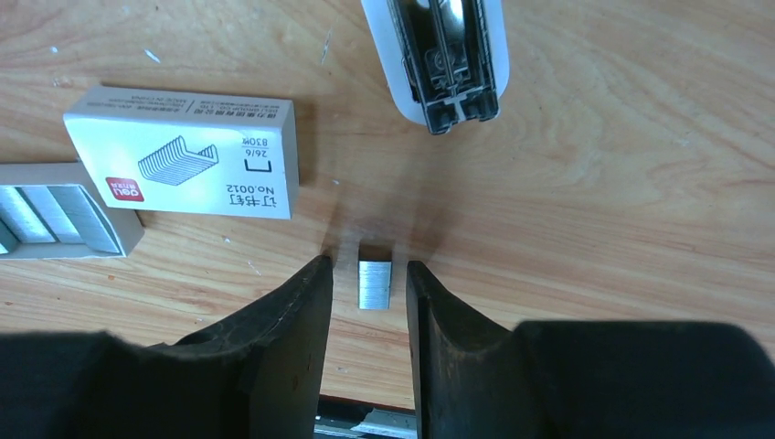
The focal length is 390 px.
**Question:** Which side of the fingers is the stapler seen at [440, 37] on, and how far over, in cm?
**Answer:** Right 1.6 centimeters.

